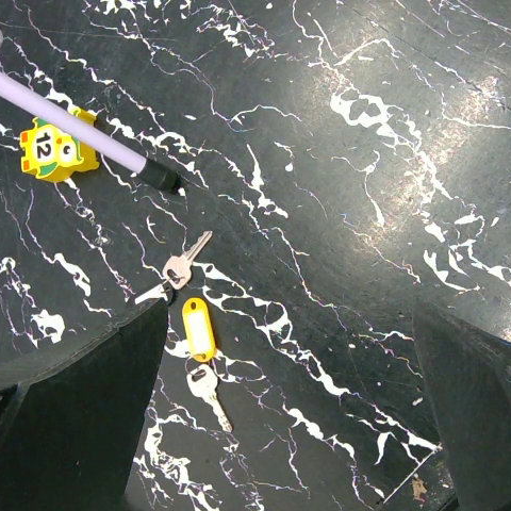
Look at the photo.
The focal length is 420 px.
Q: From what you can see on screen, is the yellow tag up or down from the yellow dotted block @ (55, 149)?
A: down
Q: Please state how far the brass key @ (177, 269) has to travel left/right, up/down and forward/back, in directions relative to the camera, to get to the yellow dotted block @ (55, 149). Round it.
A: left: 11 centimetres, up: 10 centimetres, forward: 2 centimetres
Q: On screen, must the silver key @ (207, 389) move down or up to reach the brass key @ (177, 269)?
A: up
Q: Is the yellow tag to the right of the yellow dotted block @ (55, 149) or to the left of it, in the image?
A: right
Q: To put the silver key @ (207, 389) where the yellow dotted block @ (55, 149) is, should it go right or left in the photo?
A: left
